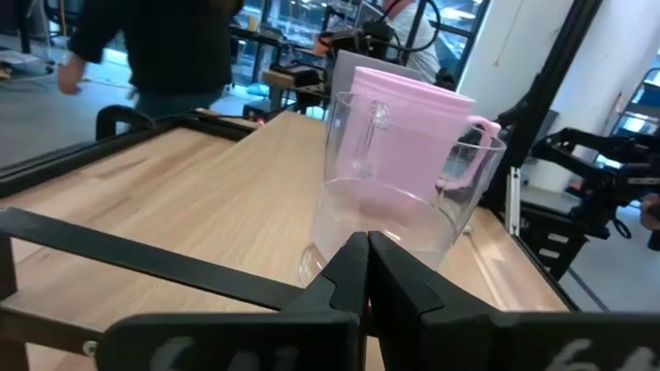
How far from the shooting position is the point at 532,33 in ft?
11.11

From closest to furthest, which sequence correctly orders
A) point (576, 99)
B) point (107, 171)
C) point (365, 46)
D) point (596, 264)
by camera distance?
point (107, 171) → point (365, 46) → point (596, 264) → point (576, 99)

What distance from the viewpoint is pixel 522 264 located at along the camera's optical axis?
1.726 feet

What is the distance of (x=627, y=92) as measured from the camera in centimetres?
309.1

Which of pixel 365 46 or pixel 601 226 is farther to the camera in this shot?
pixel 601 226

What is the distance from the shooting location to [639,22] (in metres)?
2.93

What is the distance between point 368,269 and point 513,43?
13.629ft

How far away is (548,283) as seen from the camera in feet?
1.62

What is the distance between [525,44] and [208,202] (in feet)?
13.04

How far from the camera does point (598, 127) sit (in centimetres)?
324.6

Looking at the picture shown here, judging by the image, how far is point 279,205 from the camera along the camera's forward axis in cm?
49.6

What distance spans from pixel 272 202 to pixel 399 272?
1.428ft

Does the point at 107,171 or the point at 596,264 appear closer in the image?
the point at 107,171

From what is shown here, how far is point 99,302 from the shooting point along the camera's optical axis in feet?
0.93

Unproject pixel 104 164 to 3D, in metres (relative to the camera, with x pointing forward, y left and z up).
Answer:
(0.482, 0.332, 0.036)

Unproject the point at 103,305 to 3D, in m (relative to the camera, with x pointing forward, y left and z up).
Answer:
(0.281, 0.195, -0.099)

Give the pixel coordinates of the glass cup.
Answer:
(376, 206)

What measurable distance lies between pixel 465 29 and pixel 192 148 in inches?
148.44
